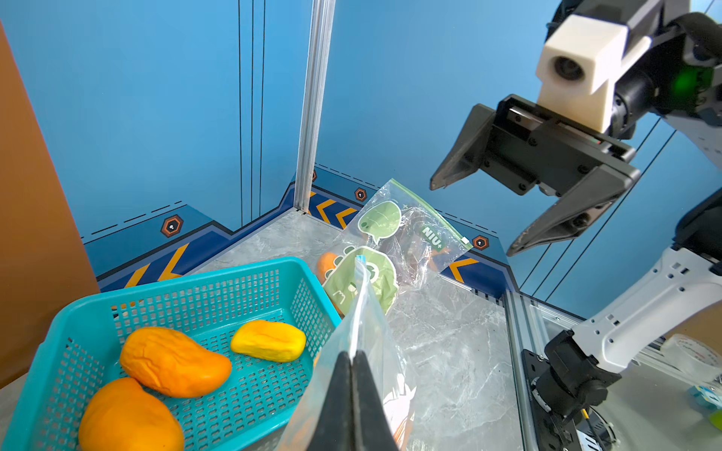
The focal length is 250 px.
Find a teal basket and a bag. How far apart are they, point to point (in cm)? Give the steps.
Teal basket: at (204, 306), depth ~ 44.4 cm
Bag: at (407, 241), depth ~ 56.8 cm
Offset in the image plane ~ 39.4 cm
Depth offset = 56.8 - 44.4 = 12.4 cm
Total distance = sqrt(offset in the image plane**2 + depth offset**2) = sqrt(39.4**2 + 12.4**2) = 41.3 cm
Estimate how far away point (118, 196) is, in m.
0.409
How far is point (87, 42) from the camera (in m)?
0.317
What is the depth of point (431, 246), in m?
0.559
